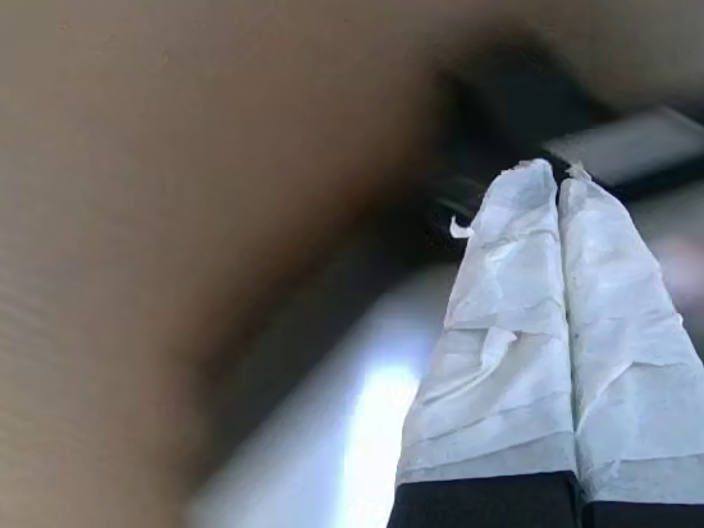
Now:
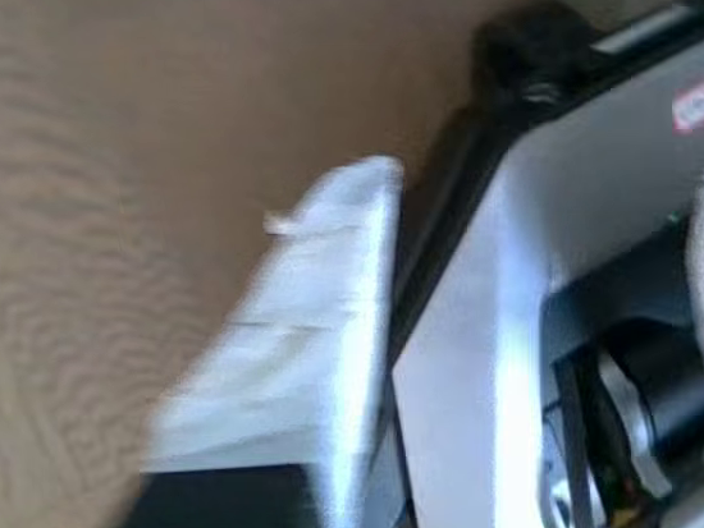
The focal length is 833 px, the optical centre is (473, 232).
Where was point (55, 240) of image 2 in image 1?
out of view
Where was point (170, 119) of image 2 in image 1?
[15, 87]
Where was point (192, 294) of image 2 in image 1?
[19, 298]
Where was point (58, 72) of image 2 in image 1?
out of view
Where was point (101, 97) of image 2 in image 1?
out of view
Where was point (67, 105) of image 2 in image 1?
out of view
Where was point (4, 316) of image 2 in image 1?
out of view
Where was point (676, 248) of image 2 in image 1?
hidden
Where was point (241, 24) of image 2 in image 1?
out of view
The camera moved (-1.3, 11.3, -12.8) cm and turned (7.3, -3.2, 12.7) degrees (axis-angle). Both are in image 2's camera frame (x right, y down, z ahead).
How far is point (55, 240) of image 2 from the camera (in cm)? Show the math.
Same point in image 1: out of view, so can't triangulate
Depth by eye ~ 57.5 cm
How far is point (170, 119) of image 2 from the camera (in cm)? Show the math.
Same point in image 1: (15, 87)
Lens distortion: small
Without the rotation = (15, 87) rotated by (-7.3, 3.2, -12.7) degrees = (68, 291)
Disparity in y = 291 - 119 = 172 px
Pixels from centre = 291 - 232 = 59 px
Depth = (focal length * move down - pixels from centre * move ahead) / disparity = (833 * 11.3 - 59 * (-12.8)) / 172 = (9412.9 - (-755.2)) / 172 = 10168.1 / 172 = 59.1 cm
